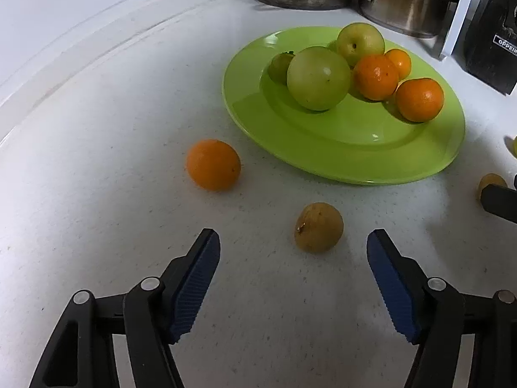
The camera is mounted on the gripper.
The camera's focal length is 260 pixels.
The true width of the small orange at column 213, row 163 is 35 mm.
Relative to the camera, the green plate sits at a depth of 188 mm.
Measured in 3D, the distance from the knife block at column 496, row 53 to the green plate at column 360, row 141 is 271 mm.
For the knife block versus the small orange at column 213, row 163, closer to the camera is the small orange.
